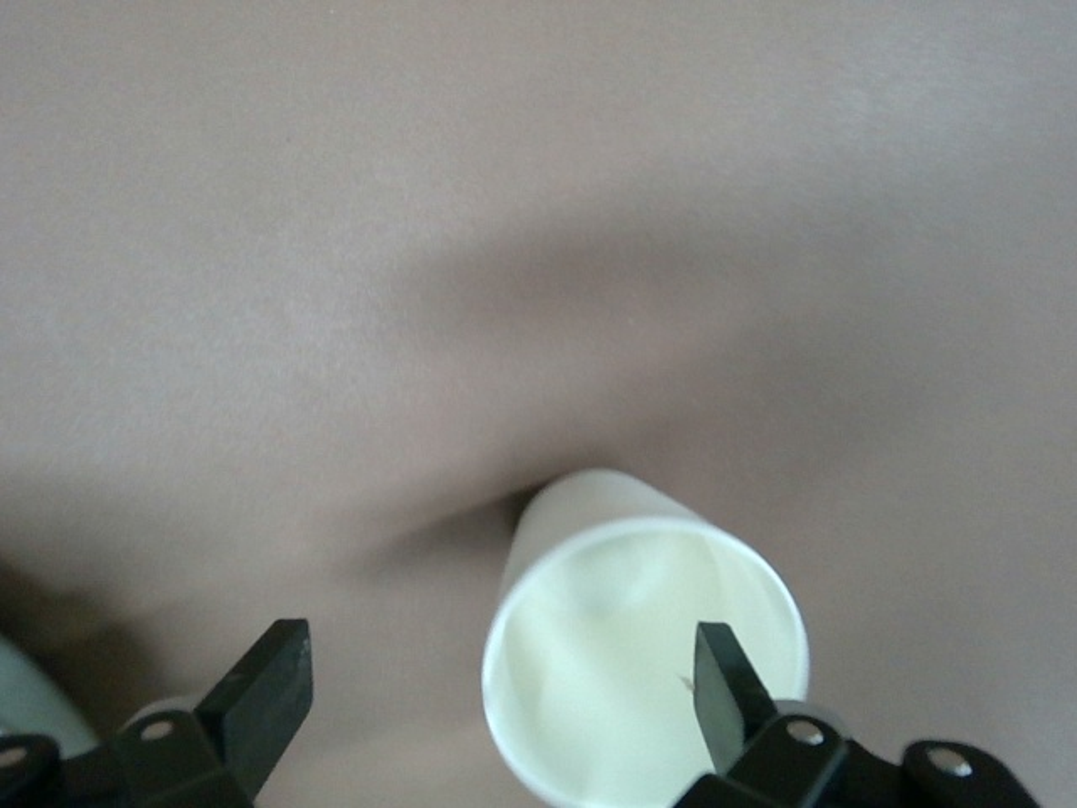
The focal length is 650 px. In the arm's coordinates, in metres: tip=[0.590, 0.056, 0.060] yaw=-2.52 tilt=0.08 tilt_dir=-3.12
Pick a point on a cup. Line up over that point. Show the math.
Cup: pixel (615, 571)
Going straight down, the gripper lands at: (502, 657)
Offset right in the picture ≈ 0.039 m
Offset up in the picture ≈ -0.004 m
Picture right, in the arm's axes = (cos(yaw), sin(yaw)) = (cos(-2.52), sin(-2.52)) = (-0.813, -0.582)
Picture up, in the arm's axes = (-sin(yaw), cos(yaw)) = (0.582, -0.813)
Move = offset right * picture right + offset up * picture up = 0.039 * (-0.813, -0.582) + (-0.004) * (0.582, -0.813) = (-0.034, -0.019) m
Target = tip + move = (0.590, 0.056) + (-0.034, -0.019) = (0.556, 0.037) m
Distance to move = sqrt((-0.034)^2 + (-0.019)^2) = 0.039 m
Already lined up (within 0.02 m)? 0.039 >= 0.02, so no
